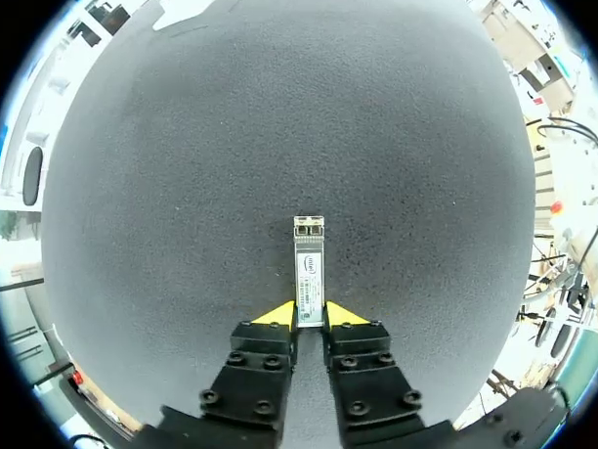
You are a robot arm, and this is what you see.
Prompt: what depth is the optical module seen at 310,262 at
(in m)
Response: 0.095

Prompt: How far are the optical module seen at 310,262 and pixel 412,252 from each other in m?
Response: 0.055

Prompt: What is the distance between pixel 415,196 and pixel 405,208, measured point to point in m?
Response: 0.010

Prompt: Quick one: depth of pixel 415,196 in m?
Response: 0.098

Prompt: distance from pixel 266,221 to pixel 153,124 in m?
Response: 0.114

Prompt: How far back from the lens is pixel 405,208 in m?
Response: 0.098

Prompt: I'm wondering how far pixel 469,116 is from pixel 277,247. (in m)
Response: 0.165

